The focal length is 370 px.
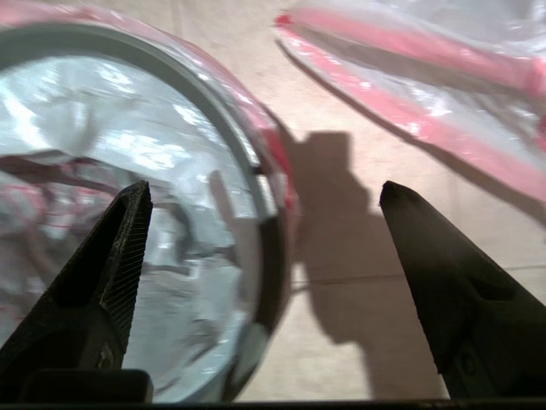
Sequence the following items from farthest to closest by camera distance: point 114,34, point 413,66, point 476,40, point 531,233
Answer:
point 531,233, point 413,66, point 476,40, point 114,34

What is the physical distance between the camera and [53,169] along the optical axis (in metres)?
0.257

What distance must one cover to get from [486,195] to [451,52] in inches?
8.12

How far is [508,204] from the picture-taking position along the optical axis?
1.407ft

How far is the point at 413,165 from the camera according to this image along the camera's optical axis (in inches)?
17.25

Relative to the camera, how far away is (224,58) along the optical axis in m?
0.450

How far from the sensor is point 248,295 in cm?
21.5

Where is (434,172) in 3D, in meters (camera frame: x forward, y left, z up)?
(0.436, -0.183, 0.037)

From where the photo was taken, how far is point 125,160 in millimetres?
253

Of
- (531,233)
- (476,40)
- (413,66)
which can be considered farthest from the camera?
(531,233)

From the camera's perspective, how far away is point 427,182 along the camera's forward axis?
17.26 inches

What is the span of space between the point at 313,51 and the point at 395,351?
36.5cm

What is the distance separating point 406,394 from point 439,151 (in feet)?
0.987

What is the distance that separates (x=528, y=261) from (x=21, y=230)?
503mm

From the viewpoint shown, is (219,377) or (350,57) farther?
(350,57)

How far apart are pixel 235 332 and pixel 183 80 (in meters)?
0.150

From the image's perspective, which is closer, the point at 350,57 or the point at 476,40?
the point at 476,40

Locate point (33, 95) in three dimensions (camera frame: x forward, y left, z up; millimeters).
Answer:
(215, 149, 68)

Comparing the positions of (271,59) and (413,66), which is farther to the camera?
(271,59)

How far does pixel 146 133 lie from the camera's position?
23.2 centimetres

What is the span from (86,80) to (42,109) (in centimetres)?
3.8

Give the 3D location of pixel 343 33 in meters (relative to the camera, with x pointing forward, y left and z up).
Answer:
(0.336, -0.062, 0.154)

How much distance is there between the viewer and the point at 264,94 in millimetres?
450
